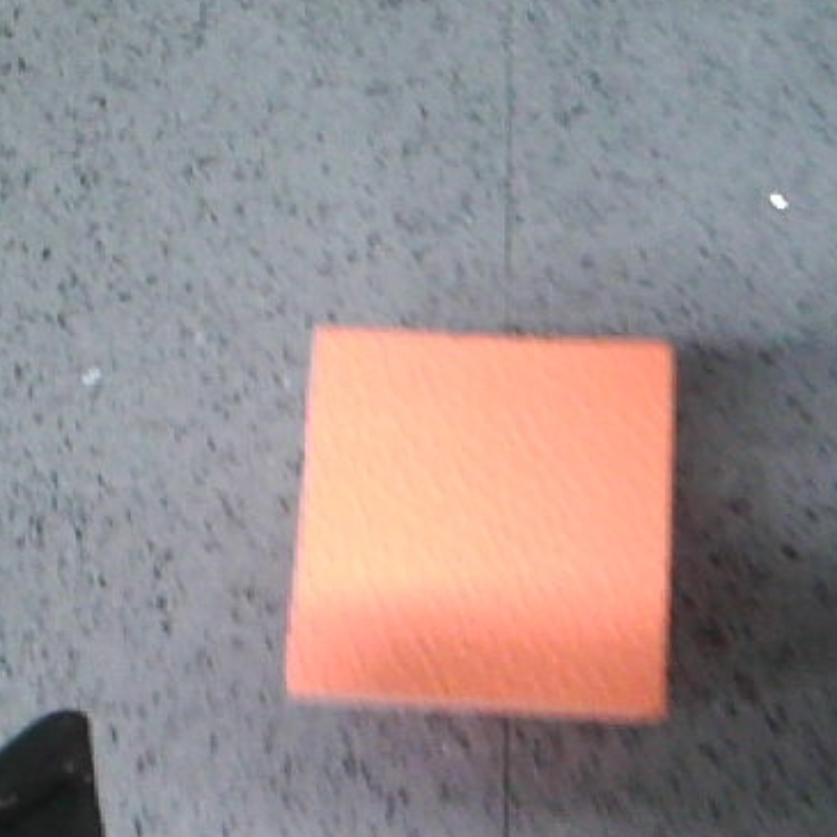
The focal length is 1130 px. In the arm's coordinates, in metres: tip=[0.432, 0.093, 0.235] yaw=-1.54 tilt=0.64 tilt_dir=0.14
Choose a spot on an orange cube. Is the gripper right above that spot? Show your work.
Orange cube: at (485, 572)
Going straight down, the gripper lands at: (530, 786)
Error right in the picture ≈ -0.004 m
Error up in the picture ≈ 0.033 m
Picture right, in the arm's axes = (cos(yaw), sin(yaw)) = (cos(-1.54), sin(-1.54)) = (0.031, -1.000)
Picture up, in the arm's axes = (-sin(yaw), cos(yaw)) = (1.000, 0.031)
Move = error right * picture right + error up * picture up = -0.004 * (0.031, -1.000) + 0.033 * (1.000, 0.031) = (0.033, 0.005) m
New position = tip + move = (0.432, 0.093) + (0.033, 0.005) = (0.465, 0.098) m
Length of the move = sqrt(0.033^2 + 0.005^2) = 0.033 m
Lined up (within 0.02 m)? 0.033 >= 0.02, so no
